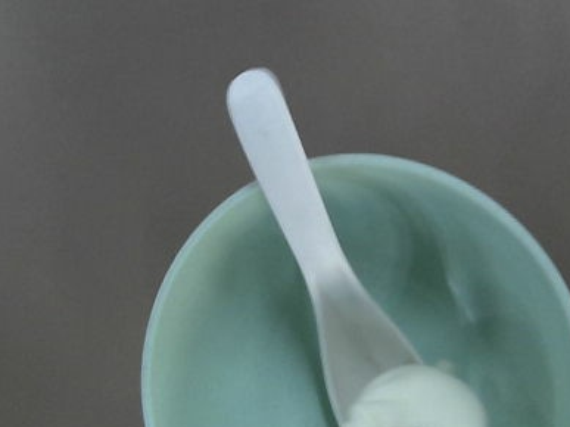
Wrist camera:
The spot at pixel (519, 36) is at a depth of 24.9 cm.
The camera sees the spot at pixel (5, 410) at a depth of 29.7 cm.
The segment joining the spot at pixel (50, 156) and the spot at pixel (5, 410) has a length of 10.9 cm.
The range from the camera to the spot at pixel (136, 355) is 28.1 cm.
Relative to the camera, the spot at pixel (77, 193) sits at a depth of 29.7 cm.
